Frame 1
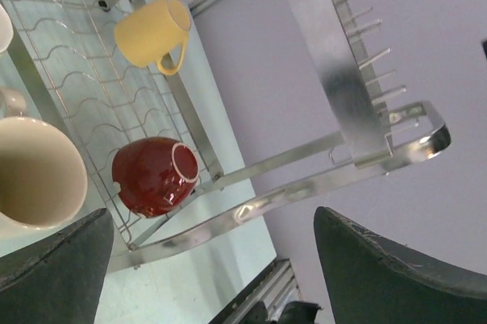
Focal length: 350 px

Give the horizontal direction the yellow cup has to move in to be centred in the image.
Right

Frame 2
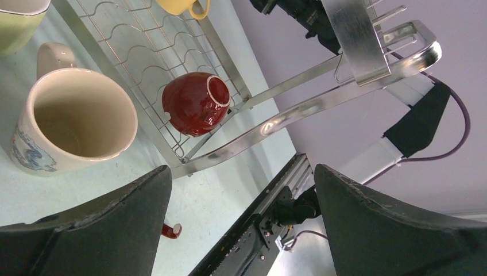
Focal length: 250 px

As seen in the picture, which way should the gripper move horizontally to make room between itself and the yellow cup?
Right

